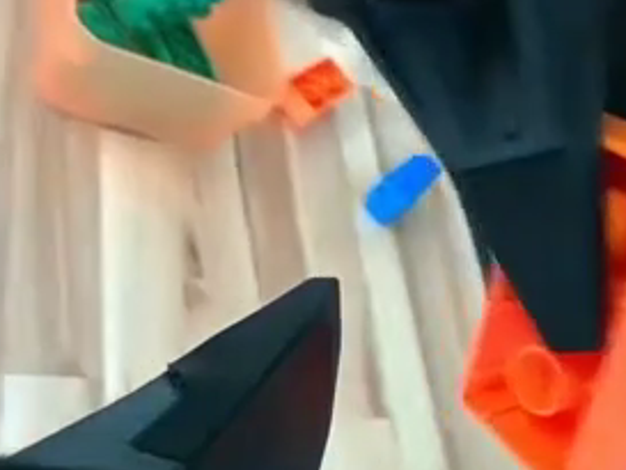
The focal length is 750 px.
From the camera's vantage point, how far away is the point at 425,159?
0.57m

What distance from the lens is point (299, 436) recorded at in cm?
8.8

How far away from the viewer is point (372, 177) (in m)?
0.58

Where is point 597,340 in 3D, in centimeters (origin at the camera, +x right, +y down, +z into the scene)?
(5.7, 2.2, 14.4)

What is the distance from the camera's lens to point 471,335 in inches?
22.13

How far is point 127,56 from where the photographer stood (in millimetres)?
392

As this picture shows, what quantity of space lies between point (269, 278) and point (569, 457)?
1.072ft

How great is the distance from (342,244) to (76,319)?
0.641 ft

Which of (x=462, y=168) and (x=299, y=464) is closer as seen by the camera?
(x=299, y=464)

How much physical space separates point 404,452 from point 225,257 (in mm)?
163

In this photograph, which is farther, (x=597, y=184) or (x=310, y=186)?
(x=310, y=186)

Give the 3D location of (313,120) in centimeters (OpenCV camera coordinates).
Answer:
(0.1, -8.6, 56.4)

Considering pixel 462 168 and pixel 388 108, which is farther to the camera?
pixel 388 108

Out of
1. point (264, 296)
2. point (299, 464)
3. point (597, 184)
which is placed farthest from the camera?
point (264, 296)

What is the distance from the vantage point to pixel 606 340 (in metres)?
0.14

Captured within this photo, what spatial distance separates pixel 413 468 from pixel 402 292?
126mm

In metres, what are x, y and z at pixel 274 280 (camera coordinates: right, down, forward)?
(-0.022, 0.028, 0.470)

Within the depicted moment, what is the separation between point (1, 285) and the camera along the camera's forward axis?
37.1cm

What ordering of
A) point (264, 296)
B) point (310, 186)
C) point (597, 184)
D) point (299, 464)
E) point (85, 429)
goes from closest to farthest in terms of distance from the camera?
1. point (85, 429)
2. point (299, 464)
3. point (597, 184)
4. point (264, 296)
5. point (310, 186)

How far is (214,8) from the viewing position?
52.1 cm

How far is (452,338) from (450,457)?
9.2cm

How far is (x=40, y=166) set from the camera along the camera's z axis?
41.2cm

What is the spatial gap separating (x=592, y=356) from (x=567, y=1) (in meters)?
0.07
